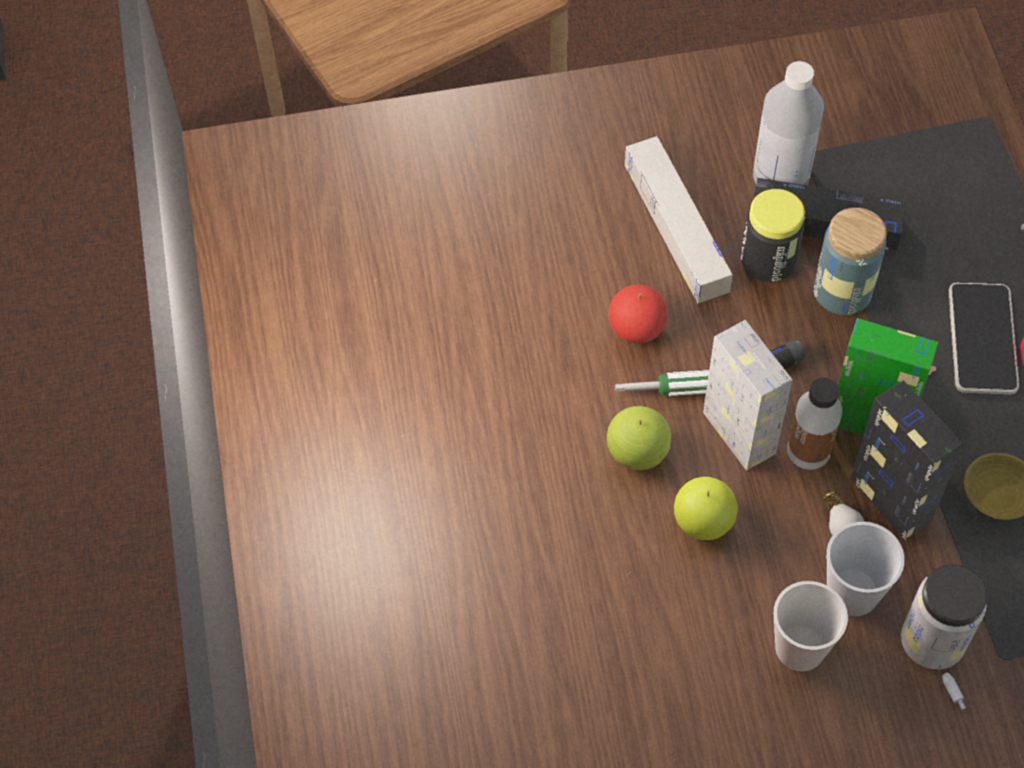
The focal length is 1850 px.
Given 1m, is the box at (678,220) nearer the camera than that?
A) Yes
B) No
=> B)
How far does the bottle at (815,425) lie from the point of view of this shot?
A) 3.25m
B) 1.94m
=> B)
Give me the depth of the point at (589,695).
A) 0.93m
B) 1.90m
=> B)
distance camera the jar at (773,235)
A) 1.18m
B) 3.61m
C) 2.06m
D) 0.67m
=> C)
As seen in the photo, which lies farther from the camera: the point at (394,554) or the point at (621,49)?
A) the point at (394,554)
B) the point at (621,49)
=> B)
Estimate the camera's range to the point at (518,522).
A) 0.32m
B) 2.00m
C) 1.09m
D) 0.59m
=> B)
